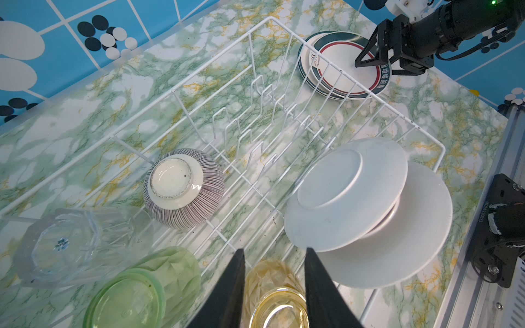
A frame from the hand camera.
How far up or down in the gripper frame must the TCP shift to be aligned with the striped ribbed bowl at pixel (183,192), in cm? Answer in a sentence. For the arm to point straight at the striped ribbed bowl at pixel (183,192), its up/down shift in the gripper frame is 5.6 cm down.
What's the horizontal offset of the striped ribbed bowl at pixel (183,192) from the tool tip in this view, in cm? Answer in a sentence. The left/right displacement of the striped ribbed bowl at pixel (183,192) relative to the tool tip is 11.1 cm to the left.
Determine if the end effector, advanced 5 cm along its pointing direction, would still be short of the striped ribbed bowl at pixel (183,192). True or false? True
